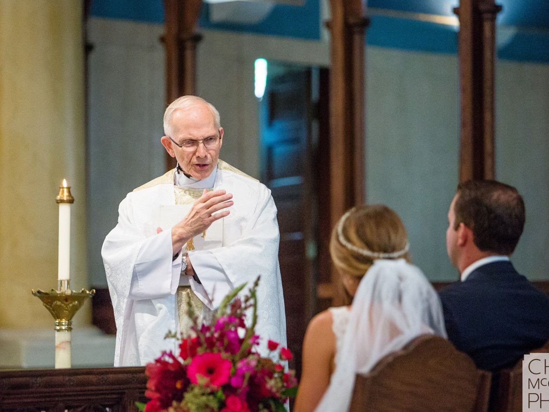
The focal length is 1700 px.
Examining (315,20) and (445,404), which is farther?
(315,20)

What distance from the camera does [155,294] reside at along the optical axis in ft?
19.5

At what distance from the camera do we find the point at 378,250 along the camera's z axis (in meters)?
3.93

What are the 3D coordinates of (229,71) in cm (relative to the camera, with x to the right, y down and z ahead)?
(-42, -126, 1593)

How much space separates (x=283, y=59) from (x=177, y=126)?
34.0 ft

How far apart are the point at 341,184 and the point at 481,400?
7.67 m

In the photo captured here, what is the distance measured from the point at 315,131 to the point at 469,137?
7186 millimetres

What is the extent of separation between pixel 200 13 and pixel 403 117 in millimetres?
4897

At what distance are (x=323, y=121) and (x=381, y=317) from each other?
43.6 ft

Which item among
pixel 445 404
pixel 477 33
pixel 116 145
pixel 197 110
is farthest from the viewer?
pixel 116 145

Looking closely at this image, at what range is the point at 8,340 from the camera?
35.0 ft

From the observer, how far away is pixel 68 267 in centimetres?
532

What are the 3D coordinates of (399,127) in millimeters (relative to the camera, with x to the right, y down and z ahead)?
(1308, -827, 17896)

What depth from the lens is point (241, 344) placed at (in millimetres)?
3931

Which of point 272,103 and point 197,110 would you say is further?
point 272,103

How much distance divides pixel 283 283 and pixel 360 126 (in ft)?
19.6

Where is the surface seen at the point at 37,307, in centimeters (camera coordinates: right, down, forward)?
(-152, 65, 1096)

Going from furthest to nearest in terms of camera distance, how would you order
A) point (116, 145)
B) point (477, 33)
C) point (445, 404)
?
point (116, 145), point (477, 33), point (445, 404)

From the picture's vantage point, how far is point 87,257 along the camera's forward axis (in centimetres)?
1192

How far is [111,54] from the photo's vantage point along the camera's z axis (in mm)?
14982

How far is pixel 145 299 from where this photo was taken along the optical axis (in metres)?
6.17

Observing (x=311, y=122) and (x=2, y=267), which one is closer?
(x=2, y=267)

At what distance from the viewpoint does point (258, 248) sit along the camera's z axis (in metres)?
6.05
